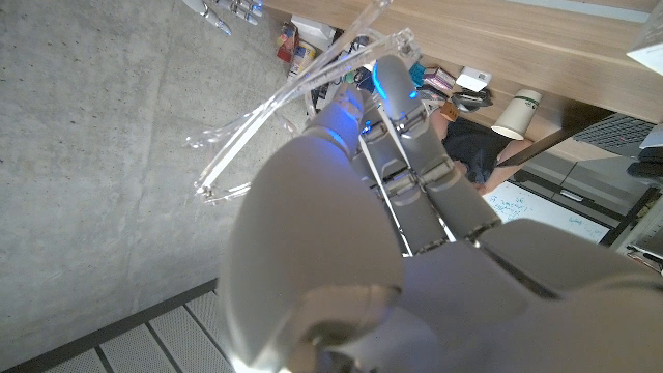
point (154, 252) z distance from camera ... 120.5 centimetres
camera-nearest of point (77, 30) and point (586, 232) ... point (77, 30)
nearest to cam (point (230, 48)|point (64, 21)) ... point (64, 21)
